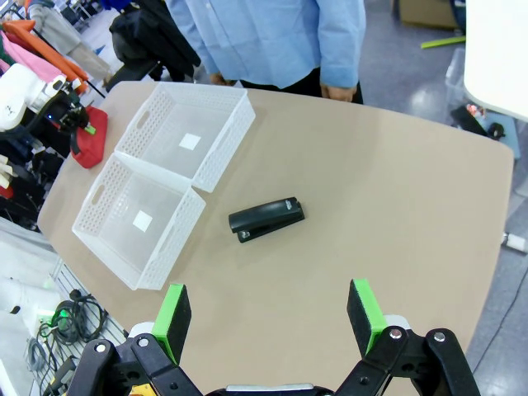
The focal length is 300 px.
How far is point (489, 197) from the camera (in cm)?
37.9
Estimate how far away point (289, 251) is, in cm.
47.5
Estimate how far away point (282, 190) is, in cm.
52.4
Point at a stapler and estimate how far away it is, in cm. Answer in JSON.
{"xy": [266, 218], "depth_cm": 46.4}
